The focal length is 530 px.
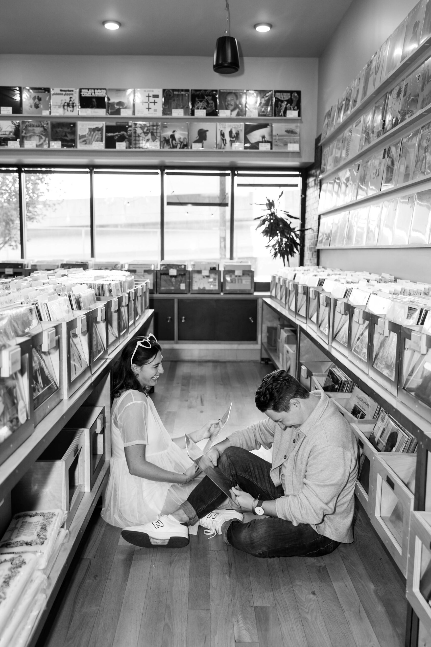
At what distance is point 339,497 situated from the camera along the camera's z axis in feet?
7.09

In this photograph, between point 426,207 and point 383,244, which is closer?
point 426,207

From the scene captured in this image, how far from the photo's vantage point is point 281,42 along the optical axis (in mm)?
6395

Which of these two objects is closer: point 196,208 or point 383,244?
point 383,244

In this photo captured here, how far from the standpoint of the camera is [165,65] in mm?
6871

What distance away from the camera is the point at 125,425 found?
2377mm

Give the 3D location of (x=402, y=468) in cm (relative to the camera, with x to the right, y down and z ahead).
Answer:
(69, 53, 197)

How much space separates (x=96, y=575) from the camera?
216 centimetres

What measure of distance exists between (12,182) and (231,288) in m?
3.42

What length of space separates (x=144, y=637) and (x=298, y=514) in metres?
0.70

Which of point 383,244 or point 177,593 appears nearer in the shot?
point 177,593

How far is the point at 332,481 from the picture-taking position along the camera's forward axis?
203 cm

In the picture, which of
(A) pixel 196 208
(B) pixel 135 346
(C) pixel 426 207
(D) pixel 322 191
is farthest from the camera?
(A) pixel 196 208

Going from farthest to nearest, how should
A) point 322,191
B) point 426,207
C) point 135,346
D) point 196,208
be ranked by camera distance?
1. point 196,208
2. point 322,191
3. point 426,207
4. point 135,346

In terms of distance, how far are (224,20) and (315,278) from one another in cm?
348

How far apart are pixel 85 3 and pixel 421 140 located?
3888 mm

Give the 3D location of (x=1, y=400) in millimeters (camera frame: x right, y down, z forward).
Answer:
(-556, 201, 1390)

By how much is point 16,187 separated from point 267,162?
347cm

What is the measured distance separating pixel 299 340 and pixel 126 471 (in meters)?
2.14

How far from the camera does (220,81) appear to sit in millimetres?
6875

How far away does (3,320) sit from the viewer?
70.8 inches

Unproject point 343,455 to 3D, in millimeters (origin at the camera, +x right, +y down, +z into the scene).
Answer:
(498, 512, 2074)

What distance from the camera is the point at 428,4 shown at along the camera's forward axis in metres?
3.25
